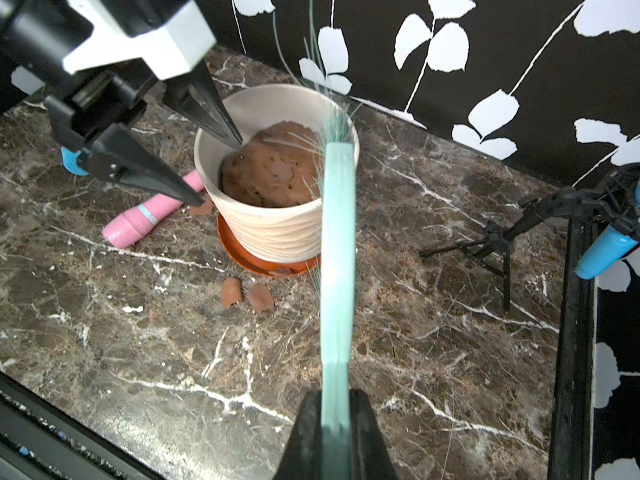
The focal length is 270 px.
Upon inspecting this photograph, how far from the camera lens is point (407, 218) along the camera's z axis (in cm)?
50.7

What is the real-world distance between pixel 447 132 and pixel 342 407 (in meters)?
0.67

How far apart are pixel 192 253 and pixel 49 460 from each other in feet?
0.95

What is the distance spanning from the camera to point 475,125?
57.5 cm

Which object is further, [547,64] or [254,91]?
[547,64]

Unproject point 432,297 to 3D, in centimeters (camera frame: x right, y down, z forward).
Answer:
(19.1, 9.1, 44.5)

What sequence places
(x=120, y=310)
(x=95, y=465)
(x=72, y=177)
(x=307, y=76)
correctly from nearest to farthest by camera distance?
(x=95, y=465) < (x=120, y=310) < (x=72, y=177) < (x=307, y=76)

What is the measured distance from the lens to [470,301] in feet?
1.46

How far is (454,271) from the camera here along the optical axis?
466 mm

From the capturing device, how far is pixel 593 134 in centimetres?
48.0

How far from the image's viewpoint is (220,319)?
0.42 meters

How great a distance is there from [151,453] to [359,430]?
0.42m

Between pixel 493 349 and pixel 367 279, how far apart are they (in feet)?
0.73

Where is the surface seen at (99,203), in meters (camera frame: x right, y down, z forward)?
(-0.389, -0.060, 0.495)

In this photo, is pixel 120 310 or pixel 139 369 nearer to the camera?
pixel 139 369

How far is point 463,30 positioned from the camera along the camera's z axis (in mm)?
463

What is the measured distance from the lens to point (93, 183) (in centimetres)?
51.1

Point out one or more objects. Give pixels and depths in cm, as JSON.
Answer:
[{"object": "ceramic pot", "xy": [276, 233], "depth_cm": 33.1}, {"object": "brush", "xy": [338, 249], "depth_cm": 7.7}]
